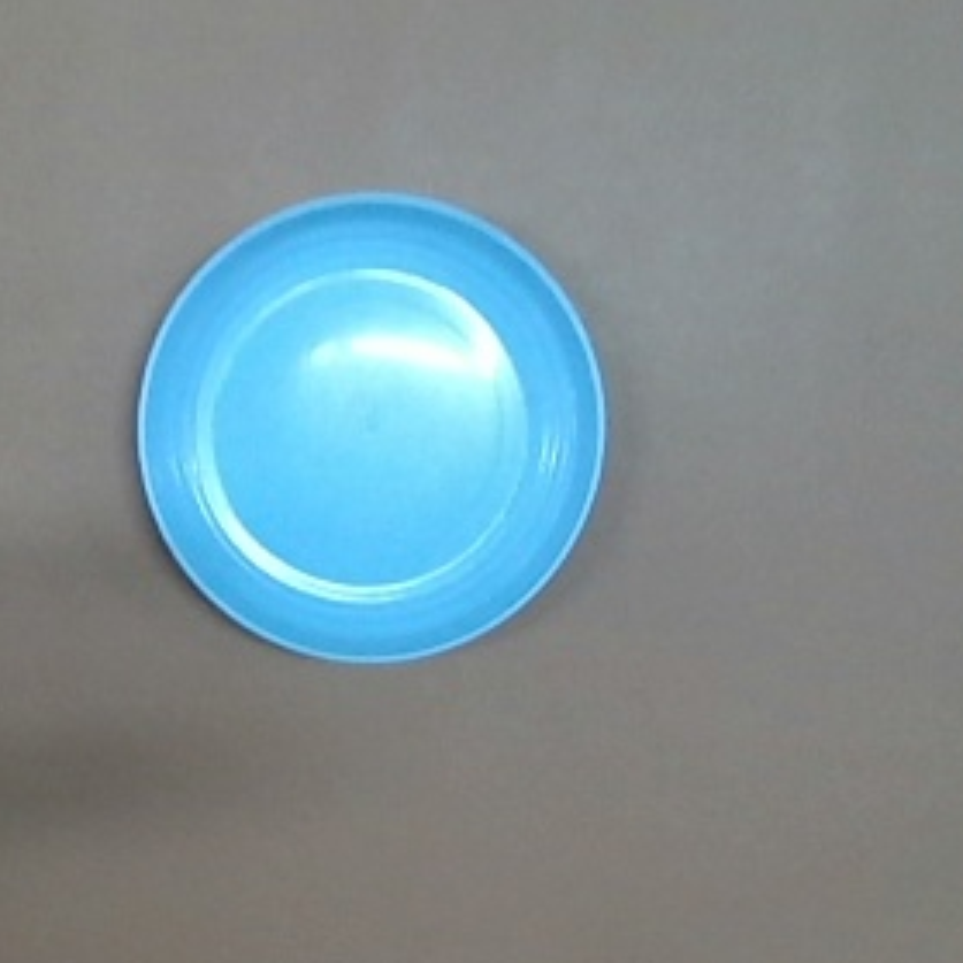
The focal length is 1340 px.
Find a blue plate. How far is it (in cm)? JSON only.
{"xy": [371, 426], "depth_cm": 58.3}
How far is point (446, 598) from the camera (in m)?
0.587
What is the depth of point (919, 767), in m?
0.612
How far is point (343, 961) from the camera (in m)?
0.628
